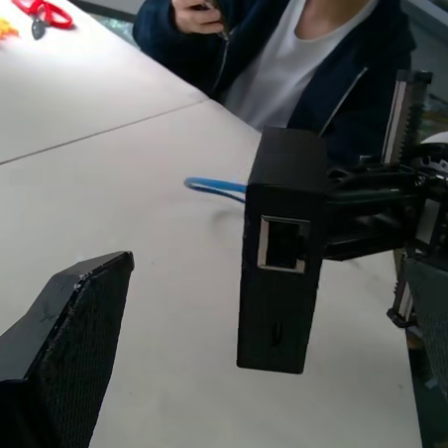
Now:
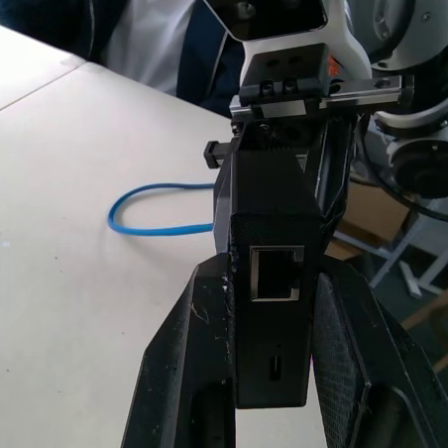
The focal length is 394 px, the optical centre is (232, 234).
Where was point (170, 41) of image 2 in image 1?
[287, 95]
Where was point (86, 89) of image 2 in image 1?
[205, 122]
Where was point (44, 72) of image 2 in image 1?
[172, 100]
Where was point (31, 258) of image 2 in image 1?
hidden
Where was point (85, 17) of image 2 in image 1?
[217, 60]
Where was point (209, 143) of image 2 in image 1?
moved
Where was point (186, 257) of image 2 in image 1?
hidden
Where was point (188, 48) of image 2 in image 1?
[303, 104]
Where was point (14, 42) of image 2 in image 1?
[153, 69]
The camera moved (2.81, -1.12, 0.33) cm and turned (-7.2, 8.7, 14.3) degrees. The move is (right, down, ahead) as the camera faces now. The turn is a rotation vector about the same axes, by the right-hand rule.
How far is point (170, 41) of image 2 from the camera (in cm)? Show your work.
In image 1: (287, 95)
Lens distortion: small
Without the rotation = (287, 95) rotated by (7.2, -8.7, -14.3) degrees = (185, 35)
Shift in x = 185 - 170 = 15 px
Pixels from centre = 185 - 232 = -47 px
Depth = (focal length * move right - pixels from centre * move ahead) / shift = (394 * 2.81 - (-47) * 0.33) / 15 = (1107.14 - (-15.51)) / 15 = 1122.65 / 15 = 74.8 cm
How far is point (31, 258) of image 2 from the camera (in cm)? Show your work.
In image 1: hidden, so can't triangulate
Depth: about 27.7 cm
